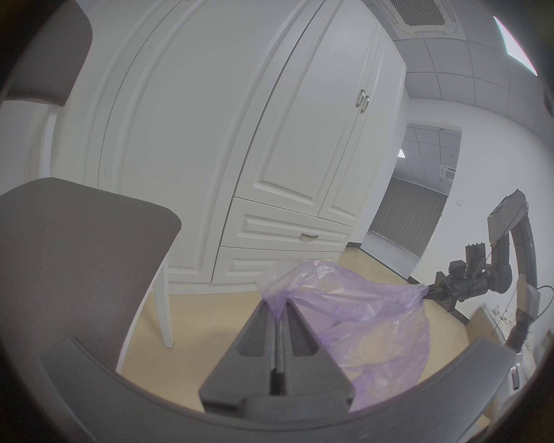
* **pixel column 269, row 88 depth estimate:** 35.0 centimetres.
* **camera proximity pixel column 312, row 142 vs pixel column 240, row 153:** Pixel column 240, row 153.
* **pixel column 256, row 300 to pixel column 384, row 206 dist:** 641.6 centimetres.
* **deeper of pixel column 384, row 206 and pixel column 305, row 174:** Pixel column 384, row 206.
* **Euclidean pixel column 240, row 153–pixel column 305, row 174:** 26.1 centimetres.
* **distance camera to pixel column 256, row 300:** 66.3 centimetres.
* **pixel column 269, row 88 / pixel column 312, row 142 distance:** 24.0 centimetres.
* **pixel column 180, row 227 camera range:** 21.4 centimetres.
